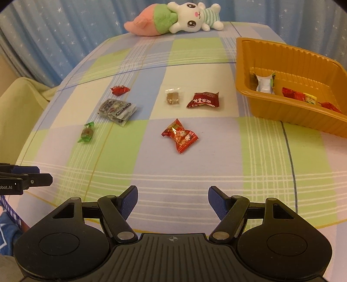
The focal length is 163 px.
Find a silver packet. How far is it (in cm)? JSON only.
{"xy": [116, 109], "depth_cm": 26.9}
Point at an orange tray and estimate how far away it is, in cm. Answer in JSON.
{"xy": [245, 72], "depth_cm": 20.8}
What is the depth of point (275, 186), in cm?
16.6
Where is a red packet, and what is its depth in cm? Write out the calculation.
Pixel: (203, 100)
Endpoints: (192, 100), (219, 99)
Span in the image = √((219 − 192)² + (100 − 99)²) = 27 px
Physical span ≈ 4.3 cm
Distance from the camera = focal length × physical span / span in the image = 163 × 4.3 / 27 = 26.0 cm
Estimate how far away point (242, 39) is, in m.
0.256
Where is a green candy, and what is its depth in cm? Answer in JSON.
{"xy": [87, 133], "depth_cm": 26.7}
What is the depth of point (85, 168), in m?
0.242
